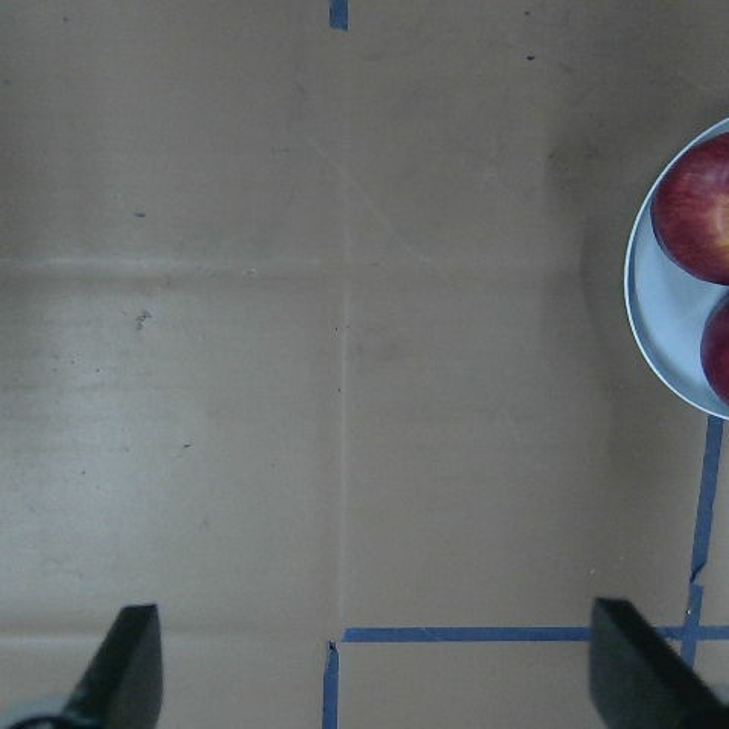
Shift the hand to face the grey-white plate at pixel column 665, row 325: how much over and up or down? Roughly is fine. Say it as you would aloud. seven inches right; two inches up
Approach-axis distance from fingertips to the grey-white plate at pixel column 665, row 325, please. Roughly is fine. Say it as you would aloud. ten inches
